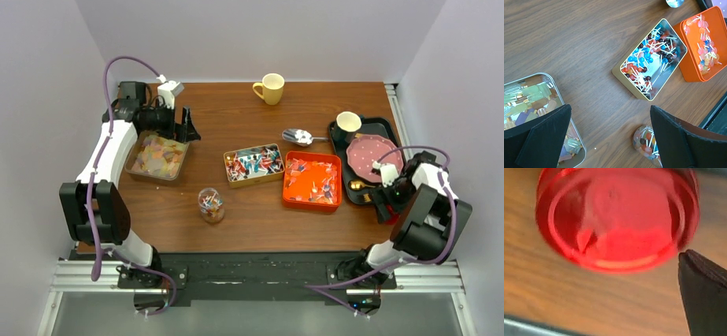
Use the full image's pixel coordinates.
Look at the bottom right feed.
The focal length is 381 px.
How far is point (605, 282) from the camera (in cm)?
19.5
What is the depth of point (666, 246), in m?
0.156
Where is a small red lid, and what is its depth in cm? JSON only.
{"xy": [616, 216], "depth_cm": 14.8}
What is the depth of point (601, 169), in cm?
13.2
